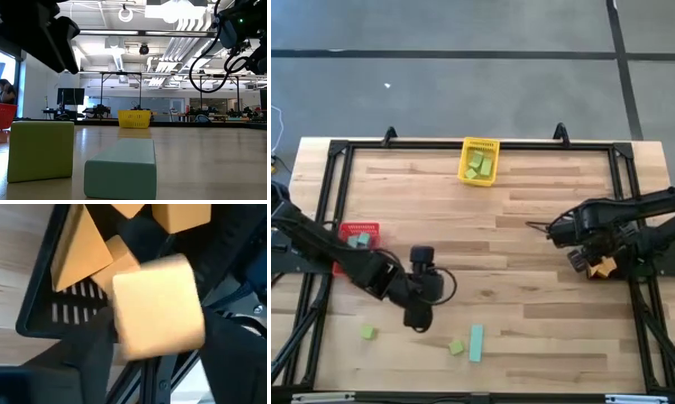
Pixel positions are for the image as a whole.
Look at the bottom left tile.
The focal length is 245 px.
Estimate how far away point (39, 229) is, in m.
0.16
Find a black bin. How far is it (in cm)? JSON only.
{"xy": [50, 307], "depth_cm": 14.7}
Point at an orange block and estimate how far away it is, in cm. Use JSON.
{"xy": [156, 307], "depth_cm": 9.0}
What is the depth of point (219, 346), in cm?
7.9
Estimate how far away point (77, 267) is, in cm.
14.6
